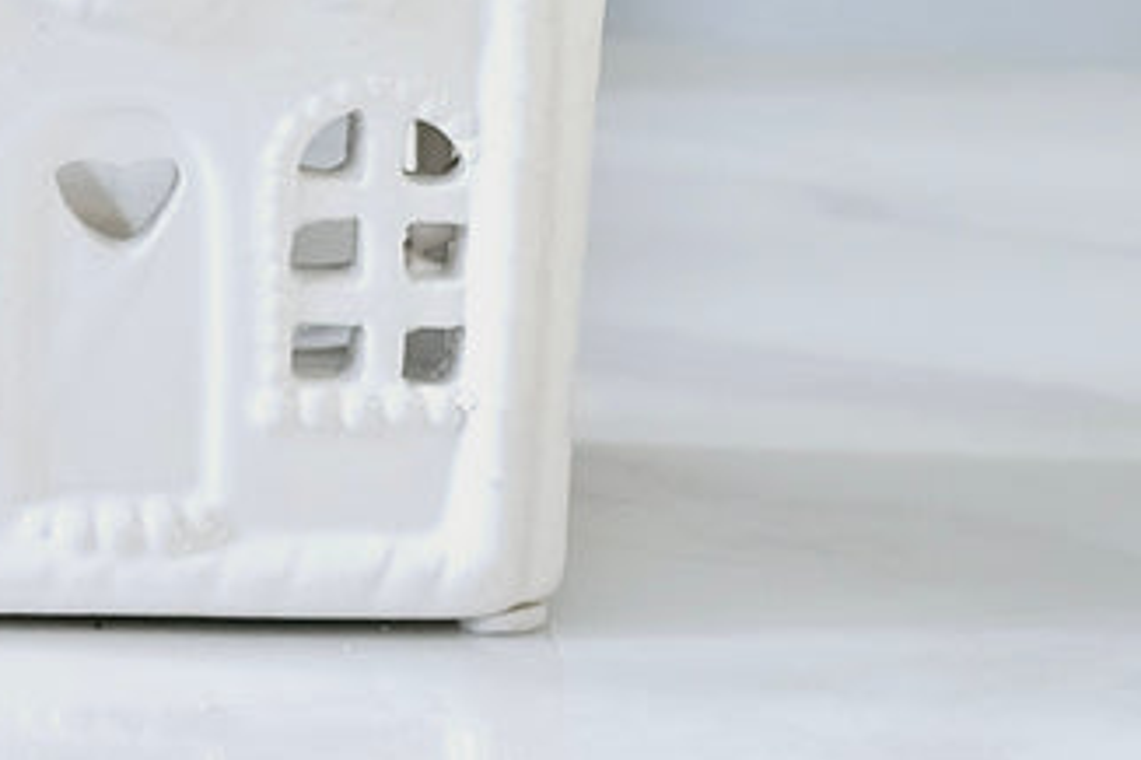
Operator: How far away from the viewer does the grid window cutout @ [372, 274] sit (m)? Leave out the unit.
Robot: 0.428
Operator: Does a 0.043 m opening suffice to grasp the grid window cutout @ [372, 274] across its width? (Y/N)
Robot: Y
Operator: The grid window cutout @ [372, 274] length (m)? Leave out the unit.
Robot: 0.027
